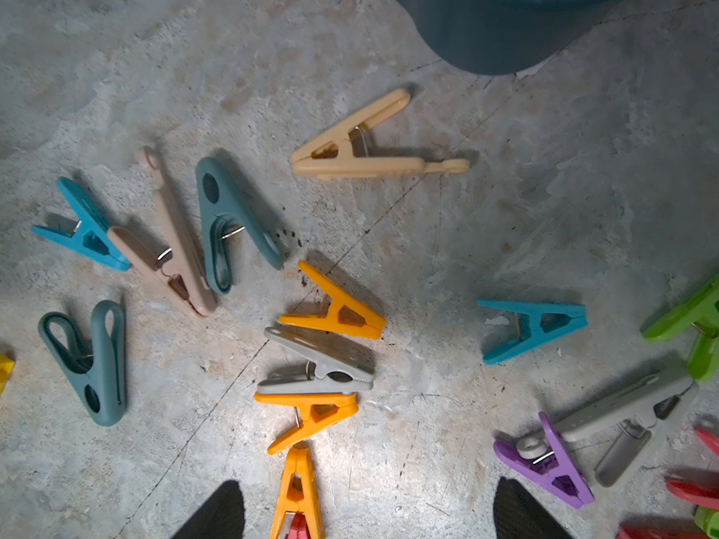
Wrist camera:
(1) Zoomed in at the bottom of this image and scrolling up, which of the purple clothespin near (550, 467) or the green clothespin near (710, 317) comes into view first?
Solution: the purple clothespin
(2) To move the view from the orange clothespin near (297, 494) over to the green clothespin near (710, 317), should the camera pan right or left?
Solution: right
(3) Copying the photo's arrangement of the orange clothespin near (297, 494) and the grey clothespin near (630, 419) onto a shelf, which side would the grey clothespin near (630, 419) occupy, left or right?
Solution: right
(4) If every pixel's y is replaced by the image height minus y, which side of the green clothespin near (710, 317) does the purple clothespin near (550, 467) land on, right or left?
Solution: left
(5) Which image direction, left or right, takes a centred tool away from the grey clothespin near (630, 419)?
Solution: left
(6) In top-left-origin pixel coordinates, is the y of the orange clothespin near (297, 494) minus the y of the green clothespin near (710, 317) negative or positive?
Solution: positive
